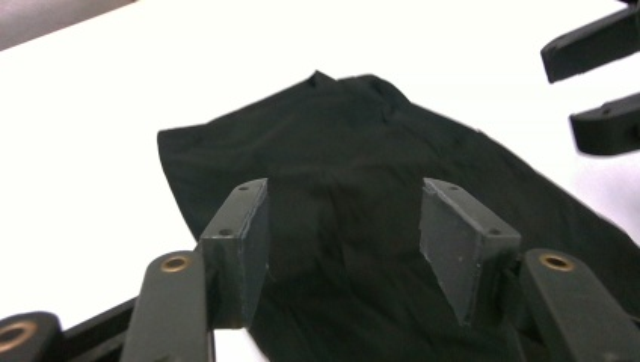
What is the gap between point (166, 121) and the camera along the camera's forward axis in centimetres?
23.1

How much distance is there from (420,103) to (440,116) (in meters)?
0.021

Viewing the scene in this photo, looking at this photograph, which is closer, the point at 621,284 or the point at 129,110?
the point at 621,284

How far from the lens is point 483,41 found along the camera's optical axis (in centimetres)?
29.8

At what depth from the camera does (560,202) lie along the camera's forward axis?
19.8 centimetres

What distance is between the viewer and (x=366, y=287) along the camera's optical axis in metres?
0.168

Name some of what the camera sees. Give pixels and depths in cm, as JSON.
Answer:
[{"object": "black cloth", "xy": [355, 196], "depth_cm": 19.6}]

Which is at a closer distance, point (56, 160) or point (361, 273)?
point (361, 273)

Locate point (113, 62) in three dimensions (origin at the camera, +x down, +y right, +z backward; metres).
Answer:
(-0.097, -0.166, -0.263)

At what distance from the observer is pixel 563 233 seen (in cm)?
18.8

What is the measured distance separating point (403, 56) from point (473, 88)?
0.064 metres

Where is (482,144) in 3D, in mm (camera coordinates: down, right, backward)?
(-26, 112, -224)

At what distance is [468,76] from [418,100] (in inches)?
2.20

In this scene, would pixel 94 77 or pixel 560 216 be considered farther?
pixel 94 77

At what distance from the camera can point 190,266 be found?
2.58 inches

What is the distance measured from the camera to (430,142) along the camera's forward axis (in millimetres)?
224

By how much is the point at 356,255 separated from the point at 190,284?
127mm

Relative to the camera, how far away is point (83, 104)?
0.237 meters
